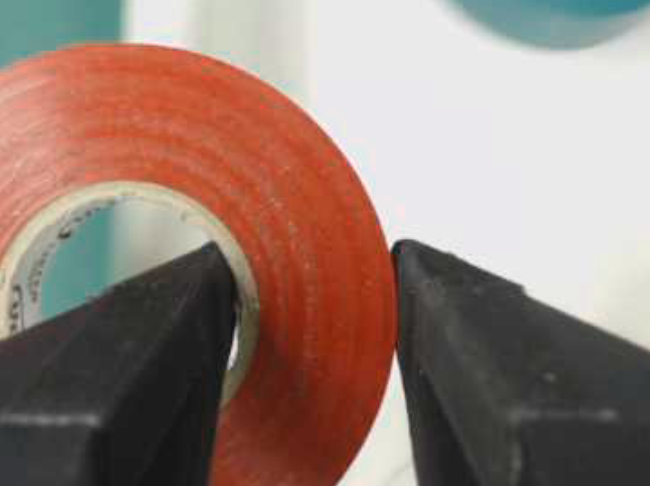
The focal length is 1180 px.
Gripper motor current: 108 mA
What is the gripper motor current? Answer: 108 mA
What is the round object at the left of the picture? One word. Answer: Tape
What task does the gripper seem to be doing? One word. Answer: Grasping
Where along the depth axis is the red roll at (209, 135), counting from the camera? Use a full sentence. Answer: The scene depth at the red roll at (209, 135) is 6 inches.
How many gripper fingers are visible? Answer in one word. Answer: Two
